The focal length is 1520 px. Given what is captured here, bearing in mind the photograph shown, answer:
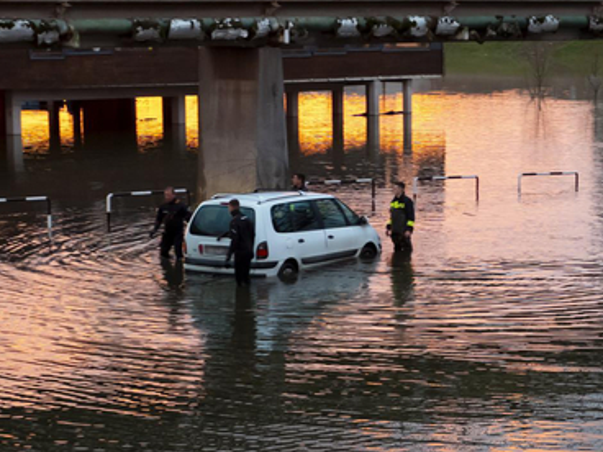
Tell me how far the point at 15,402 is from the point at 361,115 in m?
54.5

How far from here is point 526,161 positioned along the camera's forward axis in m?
45.1

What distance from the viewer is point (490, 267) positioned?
24.8 meters

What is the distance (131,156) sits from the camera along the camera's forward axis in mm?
49918

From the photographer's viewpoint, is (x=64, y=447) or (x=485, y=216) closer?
(x=64, y=447)

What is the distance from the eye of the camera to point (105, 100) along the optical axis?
206ft

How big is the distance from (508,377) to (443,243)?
11.2 meters

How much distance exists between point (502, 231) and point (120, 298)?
31.5 ft

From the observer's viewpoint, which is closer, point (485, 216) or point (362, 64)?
point (485, 216)

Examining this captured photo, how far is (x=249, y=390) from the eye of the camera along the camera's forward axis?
1651 cm

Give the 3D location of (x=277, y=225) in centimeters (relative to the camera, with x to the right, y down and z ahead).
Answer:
(-37, -1, 2391)

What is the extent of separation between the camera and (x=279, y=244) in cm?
2369

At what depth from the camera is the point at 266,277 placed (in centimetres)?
2382

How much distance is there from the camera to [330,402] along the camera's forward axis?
624 inches

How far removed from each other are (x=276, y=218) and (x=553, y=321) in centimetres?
560

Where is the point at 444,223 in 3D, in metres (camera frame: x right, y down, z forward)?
(2.90, -0.05, 30.83)

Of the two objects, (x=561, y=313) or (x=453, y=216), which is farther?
(x=453, y=216)

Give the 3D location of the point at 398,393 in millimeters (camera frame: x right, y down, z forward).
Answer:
(1030, 1779, 16118)

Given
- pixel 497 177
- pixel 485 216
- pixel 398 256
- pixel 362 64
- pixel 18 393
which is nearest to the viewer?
pixel 18 393

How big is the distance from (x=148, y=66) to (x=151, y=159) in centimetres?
726

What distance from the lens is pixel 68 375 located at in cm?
1726

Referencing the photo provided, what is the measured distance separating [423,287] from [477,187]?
14.8 meters

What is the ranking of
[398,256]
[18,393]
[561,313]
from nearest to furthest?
[18,393] → [561,313] → [398,256]
